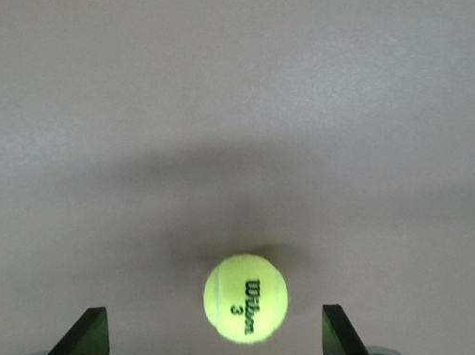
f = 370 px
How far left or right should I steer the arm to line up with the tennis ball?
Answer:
17 mm right
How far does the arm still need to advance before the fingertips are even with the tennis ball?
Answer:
103 mm
